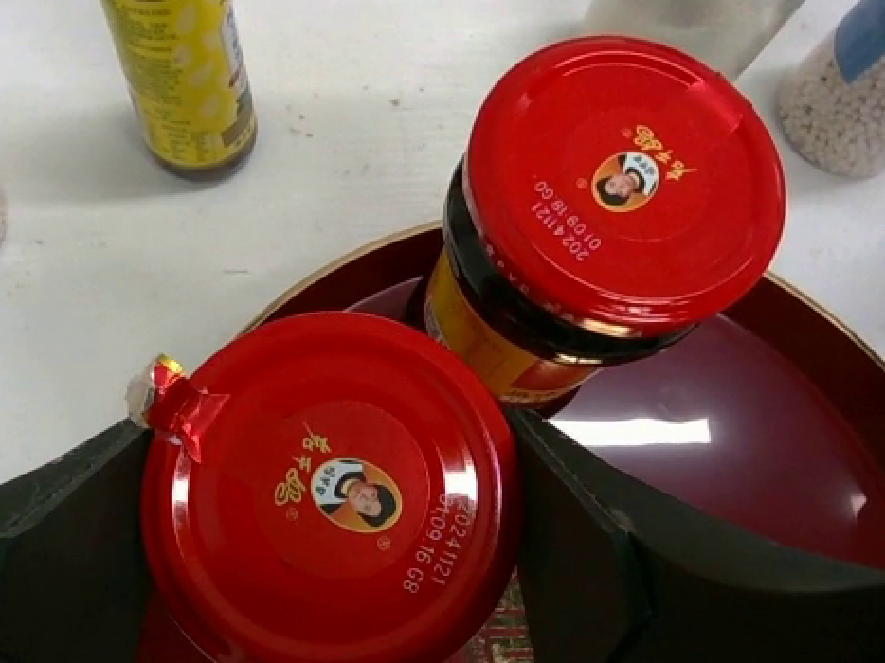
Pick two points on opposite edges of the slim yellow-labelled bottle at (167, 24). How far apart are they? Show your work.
True size ≈ 3.6 cm
Edge pixels: (113, 36), (231, 12)
Size in pixels = √((231 − 113)² + (36 − 12)²) = 120 px
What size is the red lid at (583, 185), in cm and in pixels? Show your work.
True size ≈ 6.6 cm
Edge pixels: (467, 185), (783, 185)
Size in pixels = 783 − 467 = 316 px
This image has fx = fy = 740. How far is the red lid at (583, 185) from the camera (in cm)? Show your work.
Depth = focal length × true size ÷ size in pixels = 740 × 6.6 ÷ 316 = 15.5 cm
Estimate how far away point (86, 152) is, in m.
0.293
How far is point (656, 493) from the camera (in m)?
0.097
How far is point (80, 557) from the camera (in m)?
0.075
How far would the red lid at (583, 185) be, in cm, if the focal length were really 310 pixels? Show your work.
Depth = focal length × true size ÷ size in pixels = 310 × 6.6 ÷ 316 = 6.5 cm
